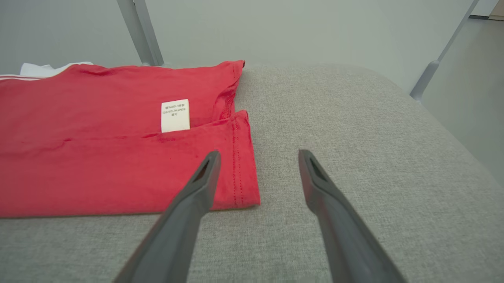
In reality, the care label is 2.8 cm wide.
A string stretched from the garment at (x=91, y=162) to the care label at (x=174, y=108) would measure 8.6 cm.
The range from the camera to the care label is 18.9 cm.
